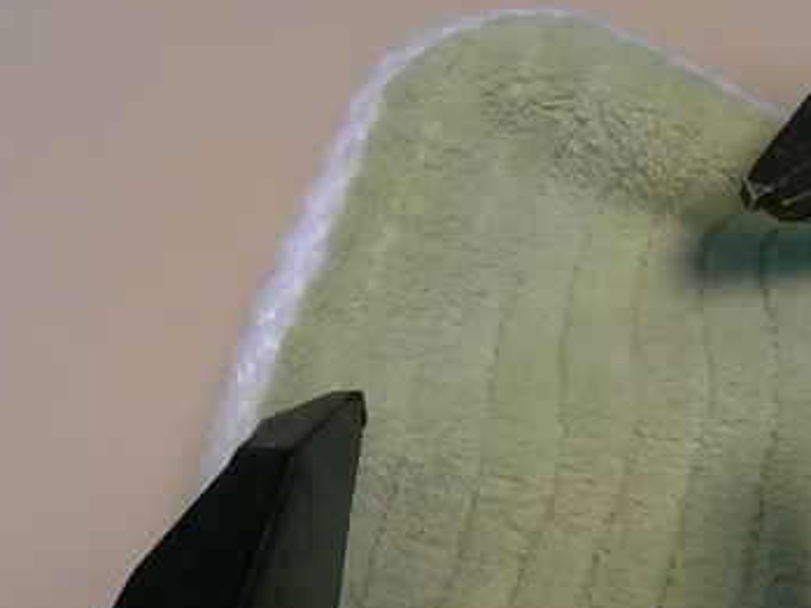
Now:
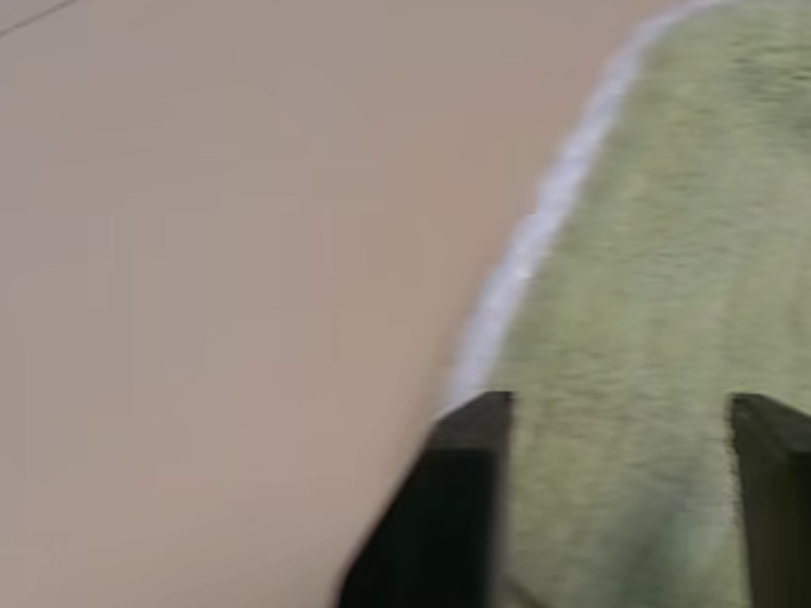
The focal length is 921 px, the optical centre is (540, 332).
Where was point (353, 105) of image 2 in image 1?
[102, 137]
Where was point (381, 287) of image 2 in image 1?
[144, 342]
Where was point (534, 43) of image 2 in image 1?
[299, 54]
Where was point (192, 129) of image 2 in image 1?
out of view
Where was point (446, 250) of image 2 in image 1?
[214, 293]
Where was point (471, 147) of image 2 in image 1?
[237, 176]
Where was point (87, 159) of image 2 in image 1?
out of view
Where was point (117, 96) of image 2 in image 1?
out of view
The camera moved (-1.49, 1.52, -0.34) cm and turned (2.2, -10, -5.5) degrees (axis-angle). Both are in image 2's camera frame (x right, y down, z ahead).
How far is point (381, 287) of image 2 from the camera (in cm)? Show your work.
In image 1: (144, 342)
Lens distortion: small
Without the rotation = (144, 342) rotated by (-2.2, 10, 5.5) degrees = (322, 347)
Disparity in y = 347 - 287 = 60 px
Pixels from centre = 347 - 332 = 15 px
Depth = (focal length × move down - pixels from centre × move ahead) / disparity = (921 × 1.52 - 15 × (-0.34)) / 60 = (1399.92 - (-5.1)) / 60 = 1405.02 / 60 = 23.4 cm
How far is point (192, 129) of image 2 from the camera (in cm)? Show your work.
In image 1: out of view, so can't triangulate
Depth ≈ 27.5 cm
